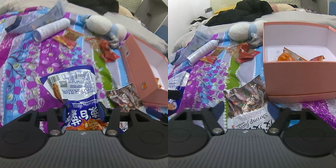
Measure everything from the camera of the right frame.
(1) farther from camera: the patterned bedspread located at 213,77 or the pink box located at 305,76?
Solution: The patterned bedspread lies farther out.
(2) Now find how far the white spray can located at 201,51 is from the point at 219,77.
Solution: About 9.4 inches.
(3) How far from the camera would you say the point at 293,8 is?
Solution: Around 33.2 inches.
(4) Depth-wise, the white plush toy located at 243,30 or the point at 293,33: which comes first?
Solution: The point at 293,33, by the look of it.
(5) What depth does the camera see the white spray can located at 201,51 at?
Solution: I'd estimate 17.4 inches.
